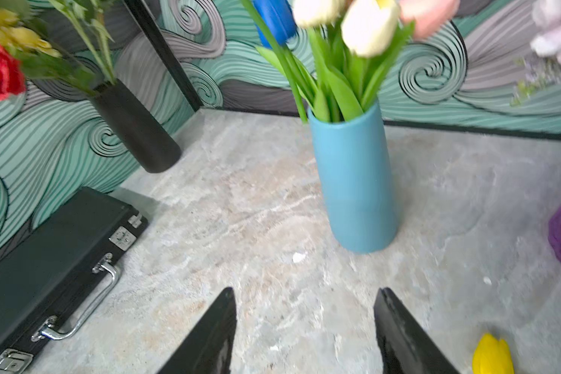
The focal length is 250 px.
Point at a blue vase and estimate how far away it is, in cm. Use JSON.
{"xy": [349, 145], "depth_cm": 25.6}
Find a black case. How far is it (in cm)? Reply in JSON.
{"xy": [39, 283], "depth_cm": 41.9}
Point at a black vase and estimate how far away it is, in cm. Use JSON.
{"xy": [127, 117], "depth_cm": 56.8}
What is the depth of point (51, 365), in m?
0.389
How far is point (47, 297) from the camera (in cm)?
40.4
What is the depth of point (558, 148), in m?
0.414
